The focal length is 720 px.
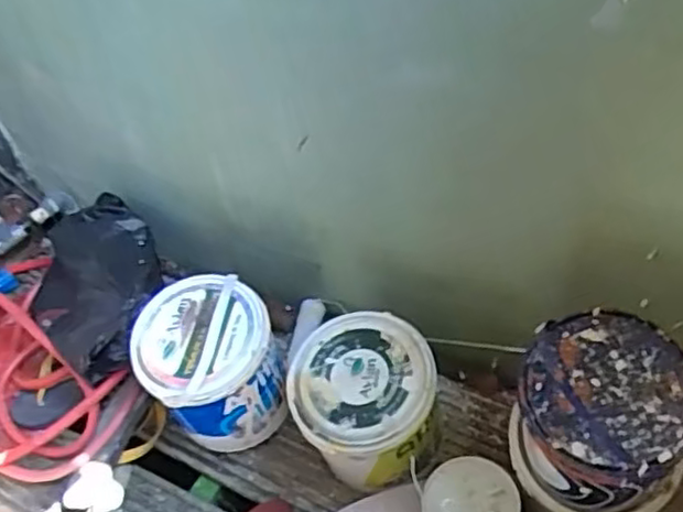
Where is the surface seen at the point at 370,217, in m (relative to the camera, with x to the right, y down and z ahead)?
(0.038, -0.050, 0.937)

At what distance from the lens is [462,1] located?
60.5 centimetres

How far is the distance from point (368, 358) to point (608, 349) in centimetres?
31.3

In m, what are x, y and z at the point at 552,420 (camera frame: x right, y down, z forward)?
(0.187, 0.145, 0.643)

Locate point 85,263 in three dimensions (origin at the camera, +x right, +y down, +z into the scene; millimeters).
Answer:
(-368, 11, 1047)

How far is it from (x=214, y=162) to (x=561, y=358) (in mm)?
554

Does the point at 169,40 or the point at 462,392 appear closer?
the point at 169,40

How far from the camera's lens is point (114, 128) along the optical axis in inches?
41.80

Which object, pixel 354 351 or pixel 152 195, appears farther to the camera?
pixel 152 195

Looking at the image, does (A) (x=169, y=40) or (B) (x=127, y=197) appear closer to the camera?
(A) (x=169, y=40)

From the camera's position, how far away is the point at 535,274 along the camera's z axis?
2.788 ft

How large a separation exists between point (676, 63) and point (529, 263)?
335mm

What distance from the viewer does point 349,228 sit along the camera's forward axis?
972 mm

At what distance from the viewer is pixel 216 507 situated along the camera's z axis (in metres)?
1.019

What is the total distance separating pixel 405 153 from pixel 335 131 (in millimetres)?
87

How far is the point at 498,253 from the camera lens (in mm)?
860

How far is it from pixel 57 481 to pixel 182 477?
169 mm

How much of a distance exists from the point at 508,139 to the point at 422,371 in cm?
30.8

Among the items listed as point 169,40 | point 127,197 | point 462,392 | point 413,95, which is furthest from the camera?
point 127,197

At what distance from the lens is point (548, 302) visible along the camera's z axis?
2.830 feet

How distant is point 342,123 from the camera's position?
2.671 ft

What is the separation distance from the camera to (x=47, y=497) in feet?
3.373

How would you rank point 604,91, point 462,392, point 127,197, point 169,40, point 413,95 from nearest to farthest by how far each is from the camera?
point 604,91
point 413,95
point 169,40
point 462,392
point 127,197
